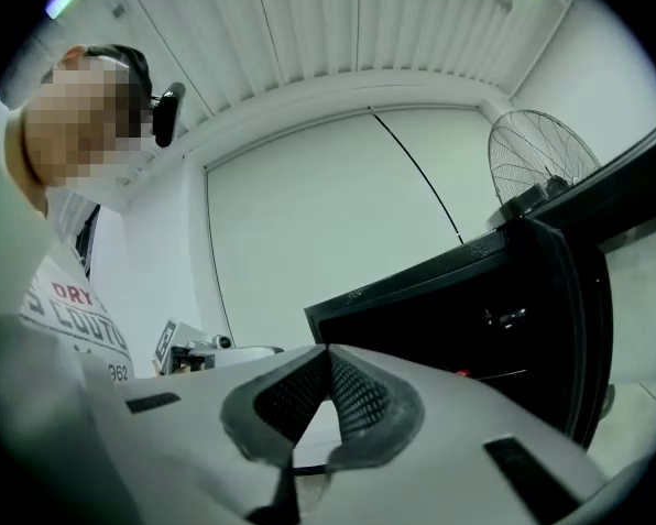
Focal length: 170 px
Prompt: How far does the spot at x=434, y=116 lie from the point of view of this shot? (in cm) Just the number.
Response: 116.9

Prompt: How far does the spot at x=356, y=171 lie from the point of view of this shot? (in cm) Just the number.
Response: 108.2

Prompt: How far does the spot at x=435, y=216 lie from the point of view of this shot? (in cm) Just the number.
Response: 99.1

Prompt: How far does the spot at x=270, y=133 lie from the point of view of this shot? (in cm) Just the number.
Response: 118.5

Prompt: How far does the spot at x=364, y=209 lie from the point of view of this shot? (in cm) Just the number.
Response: 102.5

